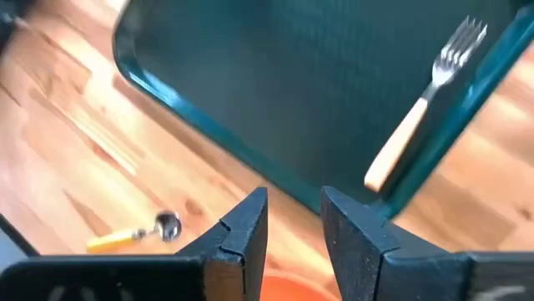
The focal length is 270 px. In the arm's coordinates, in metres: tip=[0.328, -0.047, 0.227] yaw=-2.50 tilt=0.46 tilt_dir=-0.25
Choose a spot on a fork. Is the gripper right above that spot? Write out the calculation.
Fork: at (417, 117)
Spot straight below the gripper: (336, 165)
Gap right in the image ≈ 0.090 m
Gap up in the image ≈ 0.057 m
Image right, in the arm's axes = (cos(yaw), sin(yaw)) = (cos(-2.50), sin(-2.50)) = (-0.801, -0.598)
Image up, in the arm's axes = (-sin(yaw), cos(yaw)) = (0.598, -0.801)
Move = gap right × image right + gap up × image up = 0.090 × (-0.801, -0.598) + 0.057 × (0.598, -0.801) = (-0.038, -0.099) m
New position = tip + move = (0.328, -0.047) + (-0.038, -0.099) = (0.290, -0.146) m
Distance to move = √((-0.038)² + (-0.099)²) = 0.106 m
Lined up (within 0.02 m)? 0.106 ≥ 0.02, so no
